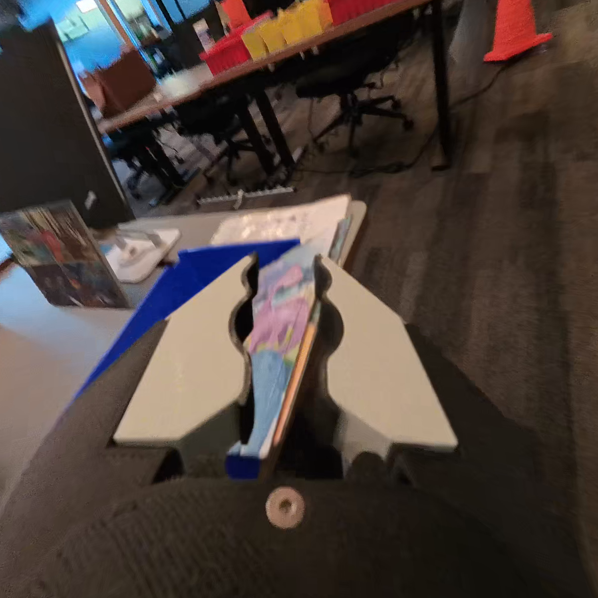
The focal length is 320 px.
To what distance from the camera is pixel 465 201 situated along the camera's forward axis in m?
1.480

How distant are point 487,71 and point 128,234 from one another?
2619mm

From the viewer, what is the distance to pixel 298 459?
12.98 inches

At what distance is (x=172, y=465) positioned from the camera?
6.3 centimetres

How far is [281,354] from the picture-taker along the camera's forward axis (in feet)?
1.011

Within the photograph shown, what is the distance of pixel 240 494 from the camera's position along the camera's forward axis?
0.172 feet

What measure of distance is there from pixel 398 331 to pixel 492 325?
45.38 inches

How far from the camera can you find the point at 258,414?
0.959ft

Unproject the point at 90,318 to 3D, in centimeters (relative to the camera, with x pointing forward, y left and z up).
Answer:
(64.8, 43.0, -3.9)

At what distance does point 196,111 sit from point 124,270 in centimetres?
183.8

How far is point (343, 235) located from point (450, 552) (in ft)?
0.912

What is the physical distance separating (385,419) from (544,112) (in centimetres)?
226.5

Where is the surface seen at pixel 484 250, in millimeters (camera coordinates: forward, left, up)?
(1272, -718, 194)

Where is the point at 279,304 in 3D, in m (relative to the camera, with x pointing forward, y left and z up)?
(0.343, 0.022, -0.005)

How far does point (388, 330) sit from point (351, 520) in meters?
0.052

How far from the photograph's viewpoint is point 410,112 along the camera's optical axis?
2221 millimetres

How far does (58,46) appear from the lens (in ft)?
1.384

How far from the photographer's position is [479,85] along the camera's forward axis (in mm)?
2098
